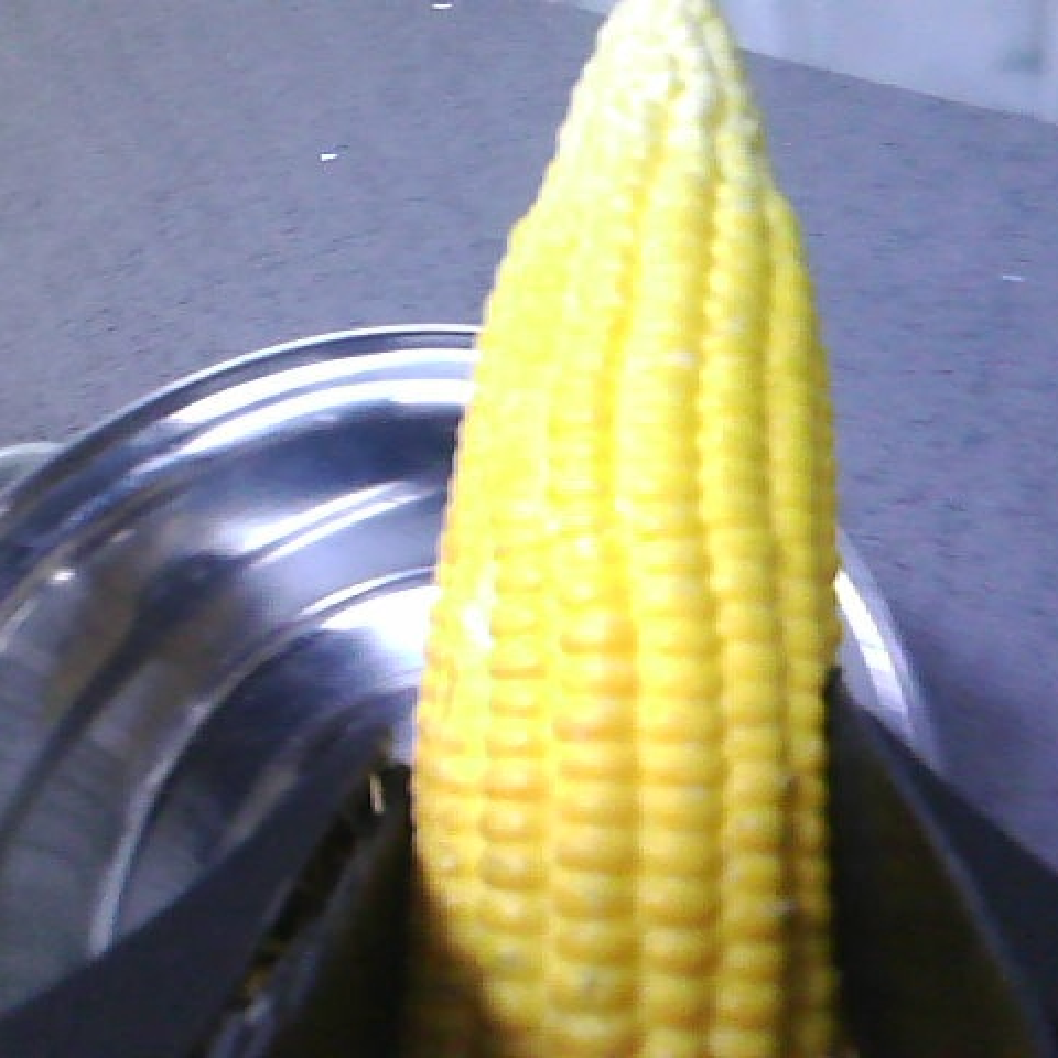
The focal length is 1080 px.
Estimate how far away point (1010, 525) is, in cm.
38.1
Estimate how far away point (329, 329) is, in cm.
49.7
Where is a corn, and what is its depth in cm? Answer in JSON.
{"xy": [624, 882], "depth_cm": 8.8}
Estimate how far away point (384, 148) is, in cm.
57.8
